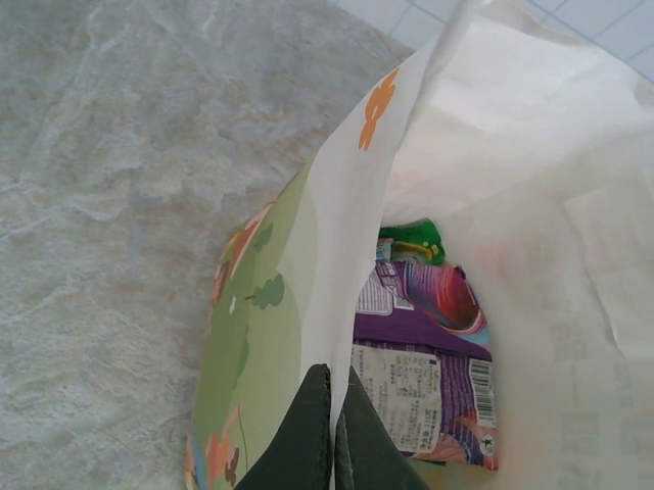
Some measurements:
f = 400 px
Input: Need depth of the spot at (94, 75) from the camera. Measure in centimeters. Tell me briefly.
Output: From the lens, the spot at (94, 75) is about 33 centimeters away.
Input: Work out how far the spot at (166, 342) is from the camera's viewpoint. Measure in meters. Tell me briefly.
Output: The distance from the camera to the spot at (166, 342) is 0.30 meters.
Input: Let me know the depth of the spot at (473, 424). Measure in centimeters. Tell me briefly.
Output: In this image, the depth of the spot at (473, 424) is roughly 21 centimeters.
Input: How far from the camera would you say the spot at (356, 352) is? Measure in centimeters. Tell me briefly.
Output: The distance from the camera to the spot at (356, 352) is 20 centimeters.
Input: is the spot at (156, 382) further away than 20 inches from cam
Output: No
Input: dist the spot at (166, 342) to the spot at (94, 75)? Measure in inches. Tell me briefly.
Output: The spot at (166, 342) and the spot at (94, 75) are 9 inches apart.
